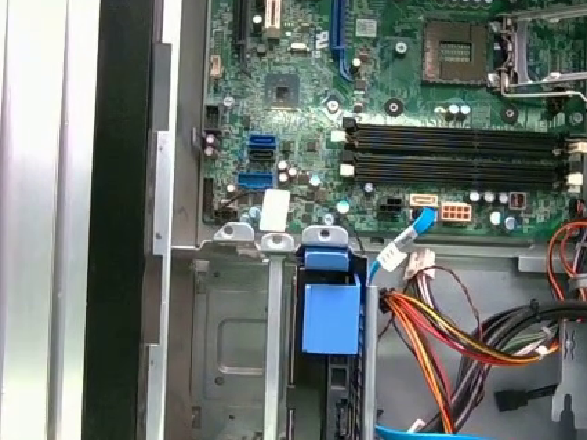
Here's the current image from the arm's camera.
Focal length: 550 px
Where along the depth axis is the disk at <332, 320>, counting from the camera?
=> It's 202 mm away.
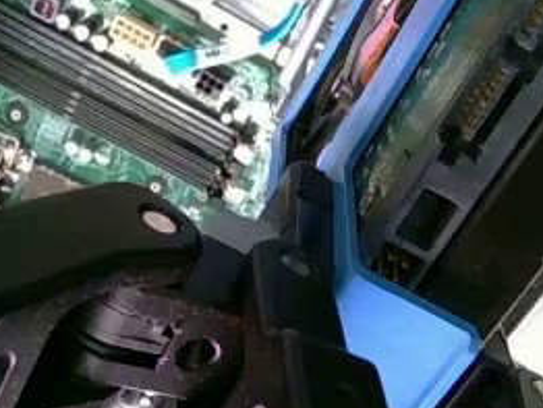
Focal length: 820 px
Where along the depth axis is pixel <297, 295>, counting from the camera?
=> It's 110 mm away.
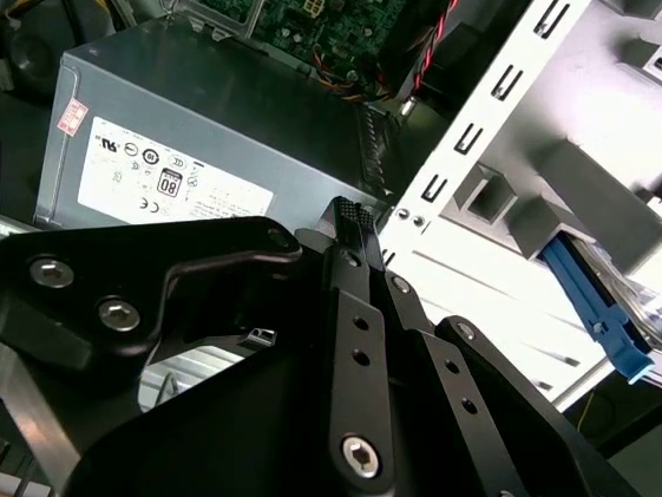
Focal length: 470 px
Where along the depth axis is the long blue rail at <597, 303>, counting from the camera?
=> It's 286 mm away.
